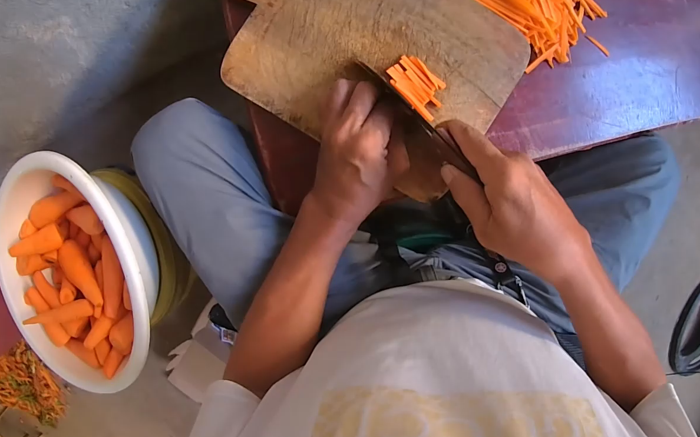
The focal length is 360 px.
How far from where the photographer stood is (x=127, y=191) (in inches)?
19.10

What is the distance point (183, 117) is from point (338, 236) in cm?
21.8

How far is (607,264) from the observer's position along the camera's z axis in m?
0.381

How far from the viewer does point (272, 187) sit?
0.416 meters

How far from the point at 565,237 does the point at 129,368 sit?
562mm

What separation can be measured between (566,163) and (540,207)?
0.907 ft

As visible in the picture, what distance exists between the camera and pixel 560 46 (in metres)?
0.356

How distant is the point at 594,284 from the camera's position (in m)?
0.246

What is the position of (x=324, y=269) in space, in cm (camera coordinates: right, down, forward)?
(-2.6, 5.1, 36.2)

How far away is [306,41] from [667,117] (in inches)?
20.96

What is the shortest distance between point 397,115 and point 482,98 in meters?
0.107

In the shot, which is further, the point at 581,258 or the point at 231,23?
the point at 231,23

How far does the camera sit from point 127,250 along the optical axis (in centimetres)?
36.8

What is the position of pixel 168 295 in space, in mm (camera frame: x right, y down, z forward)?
(-308, 125, 542)

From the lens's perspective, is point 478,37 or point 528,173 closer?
point 528,173

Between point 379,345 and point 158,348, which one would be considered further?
point 158,348

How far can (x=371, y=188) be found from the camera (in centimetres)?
33.3

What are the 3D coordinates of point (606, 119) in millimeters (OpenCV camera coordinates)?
(347, -142, 390)

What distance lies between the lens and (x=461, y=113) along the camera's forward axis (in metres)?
0.363

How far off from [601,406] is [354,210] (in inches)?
11.02

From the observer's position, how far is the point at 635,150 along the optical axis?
37.1cm

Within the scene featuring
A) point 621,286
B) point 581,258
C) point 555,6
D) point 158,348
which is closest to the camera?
point 581,258

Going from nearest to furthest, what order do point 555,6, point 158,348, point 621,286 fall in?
point 555,6 < point 621,286 < point 158,348
